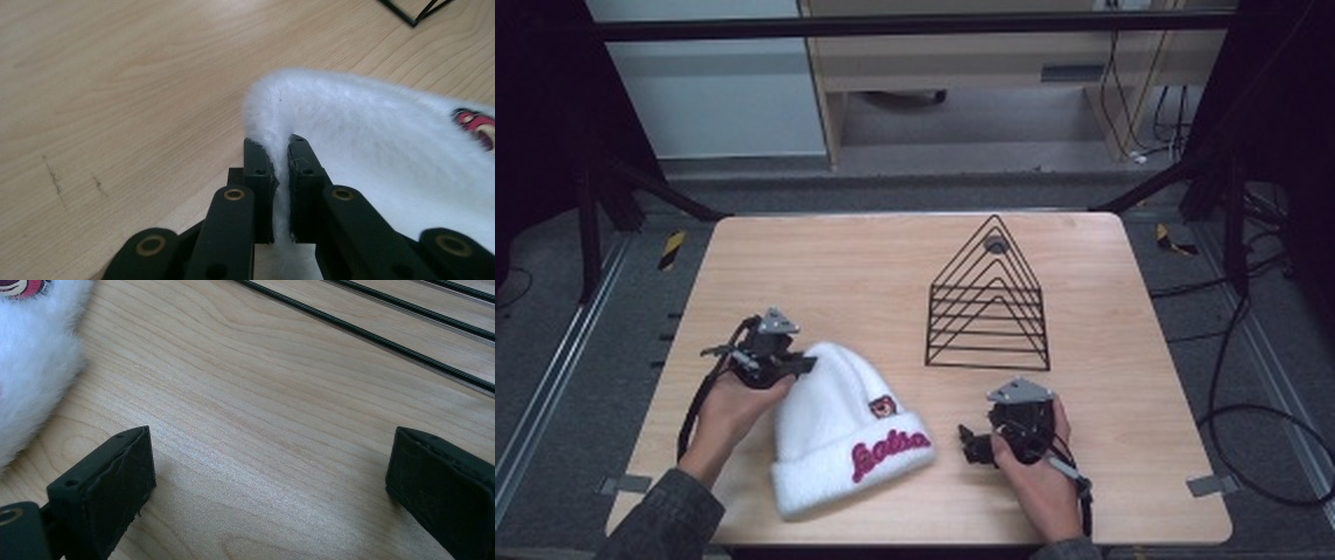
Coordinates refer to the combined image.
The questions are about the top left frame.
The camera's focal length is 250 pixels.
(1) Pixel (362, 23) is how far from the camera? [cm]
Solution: 19.8
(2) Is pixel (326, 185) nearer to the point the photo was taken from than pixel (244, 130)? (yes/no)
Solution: Yes
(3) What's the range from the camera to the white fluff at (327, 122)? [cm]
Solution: 15.7
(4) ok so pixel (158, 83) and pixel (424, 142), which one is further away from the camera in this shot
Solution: pixel (158, 83)
